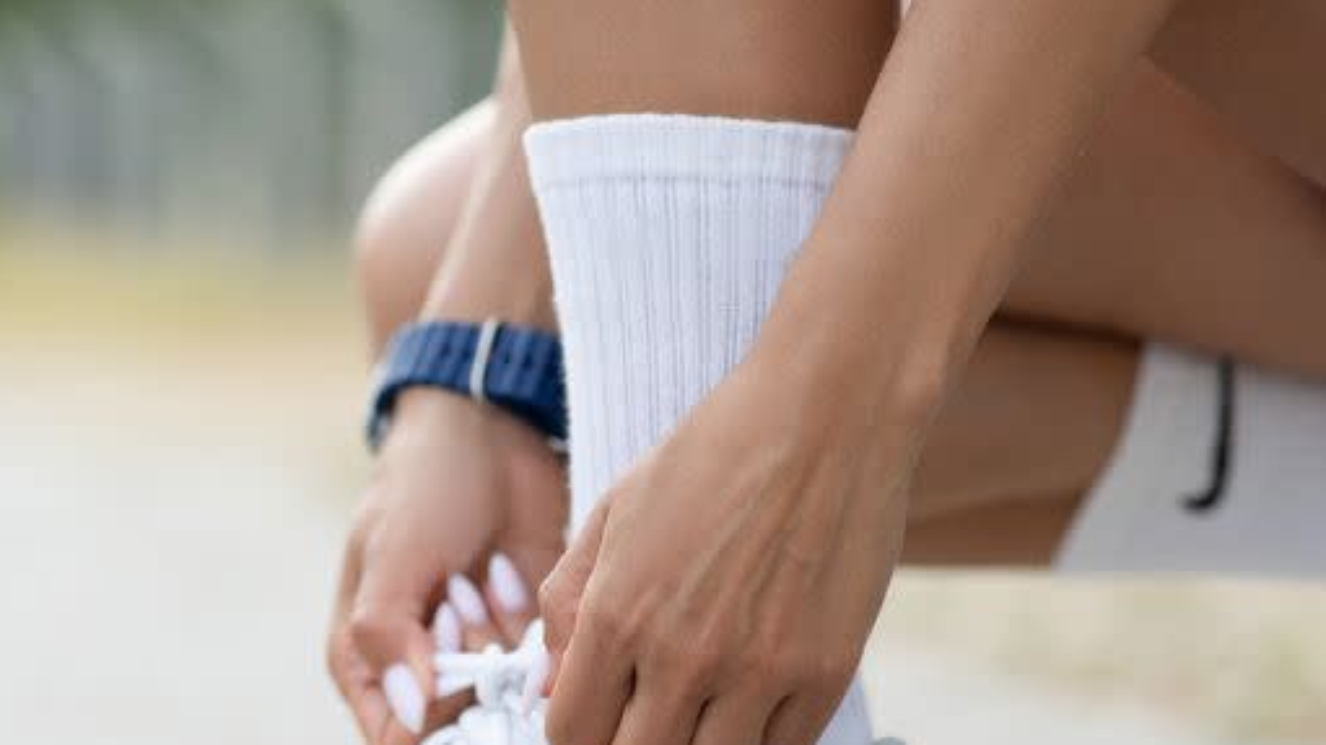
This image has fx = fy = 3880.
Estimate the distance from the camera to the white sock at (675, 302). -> 1108 millimeters
